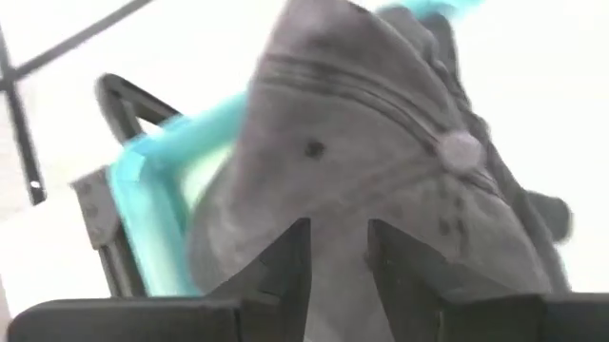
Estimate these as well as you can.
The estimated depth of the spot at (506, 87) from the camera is 22.8 centimetres.
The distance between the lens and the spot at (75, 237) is 27.8 centimetres.
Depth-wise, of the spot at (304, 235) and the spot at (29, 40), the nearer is the spot at (304, 235).
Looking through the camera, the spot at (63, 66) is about 139.5 centimetres away.
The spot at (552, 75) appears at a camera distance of 22.3 centimetres.
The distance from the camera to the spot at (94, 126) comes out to 131.0 centimetres.
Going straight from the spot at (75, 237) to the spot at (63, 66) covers 153.8 centimetres.
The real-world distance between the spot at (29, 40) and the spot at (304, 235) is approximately 200.0 centimetres.
